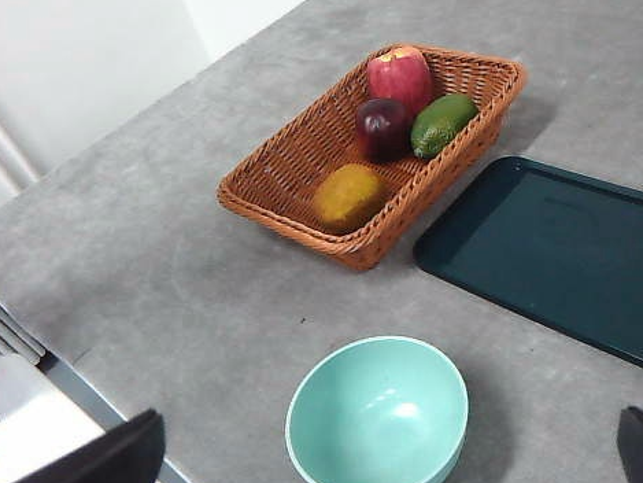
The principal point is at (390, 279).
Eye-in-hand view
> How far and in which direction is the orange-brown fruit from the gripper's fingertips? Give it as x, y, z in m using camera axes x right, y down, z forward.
(-0.040, -0.106, 0.428)
